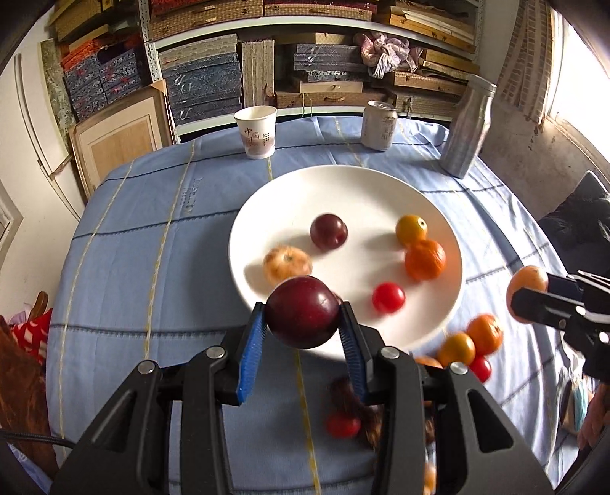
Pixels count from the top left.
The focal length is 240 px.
Prompt: Need depth of the small red tomato at (388, 298) from the camera. (Unit: inches) Digits only.
Response: 7.6

Prompt: Camera-to-smaller dark plum at (329, 231) range, in inches? Digits only.
Response: 9.2

Prompt: Report the depth value at the blue checked tablecloth at (153, 248). (Unit: inches) Digits only.
Response: 10.7

Prompt: How far does the smaller dark plum at (329, 231) sit from the blue checked tablecloth at (153, 248), in inches? Digits only.
Response: 9.1

Prompt: what is distance of the larger wrinkled orange mandarin at (424, 259) to the camera
(Unit: inches) Digits only.
Response: 8.1

Prompt: Which one is farther, camera-wise: the wide white ceramic plate at (343, 190) or the pale speckled round fruit at (287, 263)?
Response: wide white ceramic plate

